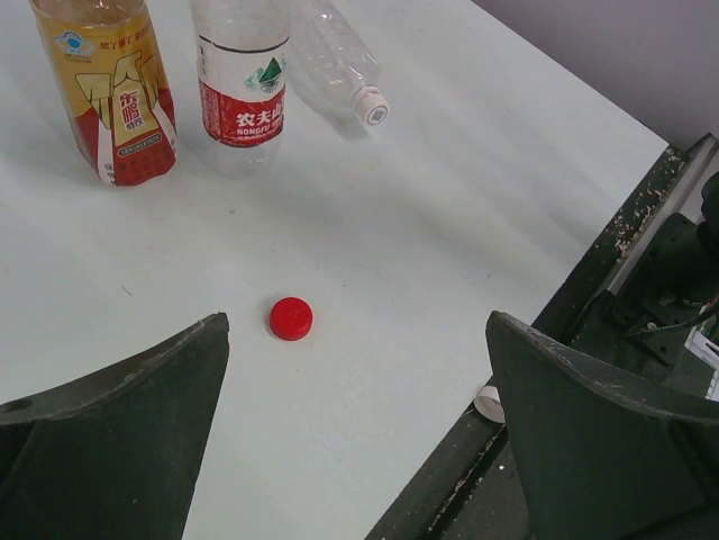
Query: At which pixel can you see a red cap, and how far away, in centimetres?
Result: (290, 318), 32.5 centimeters
Query: Find a loose white cap. Give the pixel, then the depth in centimetres.
Result: (489, 403), 33.3 centimeters
